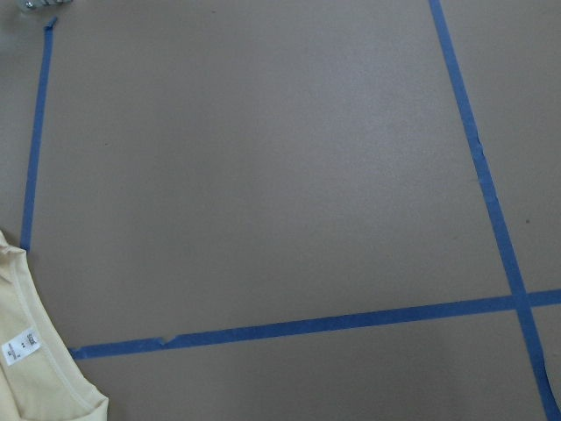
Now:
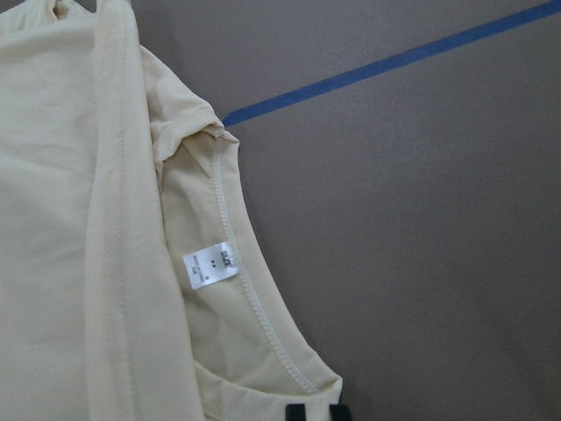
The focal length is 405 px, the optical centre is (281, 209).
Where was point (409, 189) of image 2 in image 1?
out of view
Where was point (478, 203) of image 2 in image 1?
out of view
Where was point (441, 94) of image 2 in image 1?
[350, 371]
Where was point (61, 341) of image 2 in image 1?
out of view
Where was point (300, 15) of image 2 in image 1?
[257, 247]
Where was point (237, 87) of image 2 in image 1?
[190, 309]
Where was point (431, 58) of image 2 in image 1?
[352, 330]
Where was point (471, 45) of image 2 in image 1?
[388, 326]
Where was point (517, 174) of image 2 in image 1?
out of view
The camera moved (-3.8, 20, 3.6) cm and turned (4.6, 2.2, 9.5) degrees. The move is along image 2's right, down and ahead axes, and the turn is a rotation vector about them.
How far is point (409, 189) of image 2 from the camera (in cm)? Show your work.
Match in image 1: out of view, so can't triangulate
Estimated depth ≈ 22.7 cm
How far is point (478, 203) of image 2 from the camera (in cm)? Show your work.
Match in image 1: out of view, so can't triangulate
Estimated depth ≈ 21.7 cm
